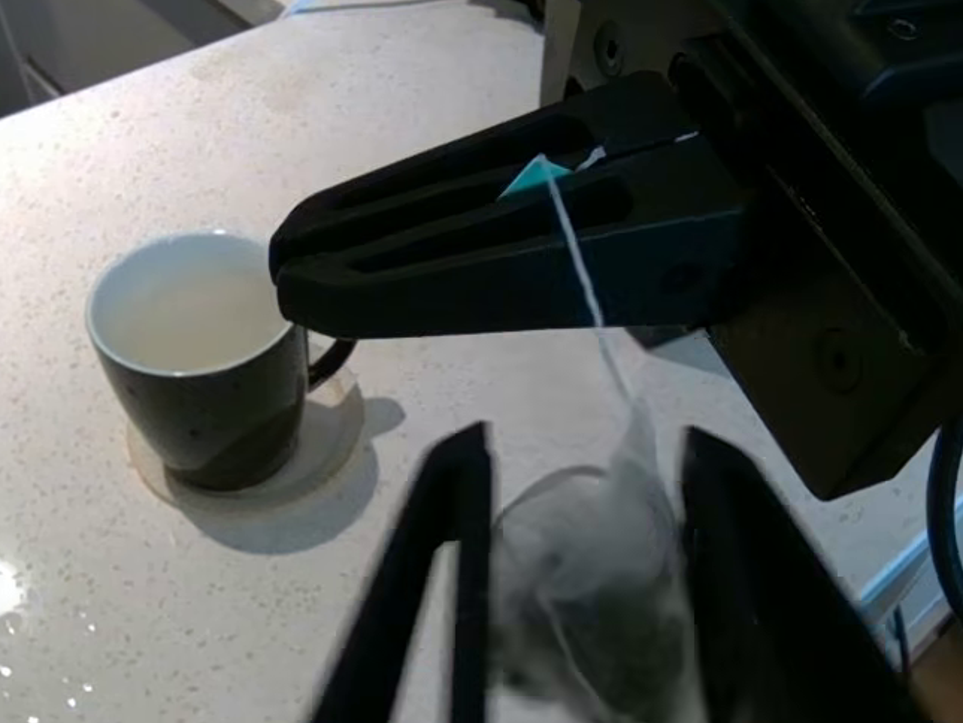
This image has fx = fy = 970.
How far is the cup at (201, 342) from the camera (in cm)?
41.4
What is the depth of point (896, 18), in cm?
14.4
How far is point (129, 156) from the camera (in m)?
0.61
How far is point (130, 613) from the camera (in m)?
0.43
